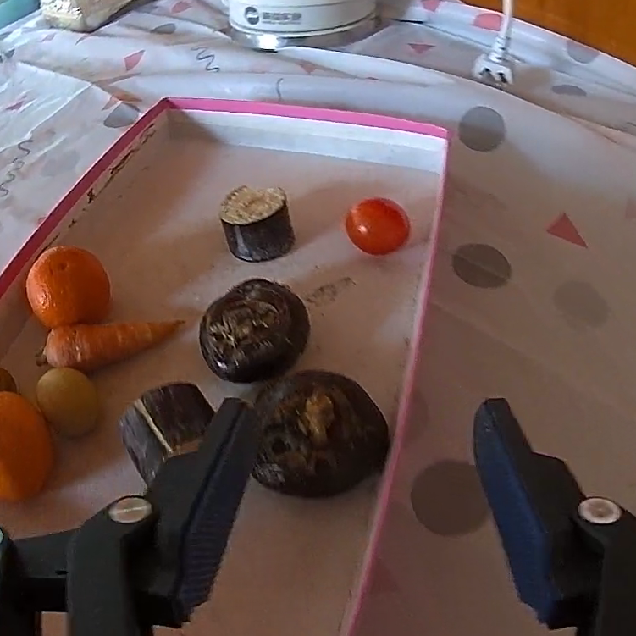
To keep a tool well away from the carrot at 104,345, on which side of the small red tomato at 377,226 should it wait, left or right in the image? Return JSON.
Answer: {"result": "right"}
If this photo were rotated 90 degrees clockwise, would the dark round fruit at 320,442 be below or above the carrot at 104,345? Return JSON.
Answer: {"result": "below"}
Would the small red tomato at 377,226 lead if the small red tomato at 377,226 and the dark round fruit at 320,442 got reeled in toward the camera together? Return JSON.
Answer: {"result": "no"}
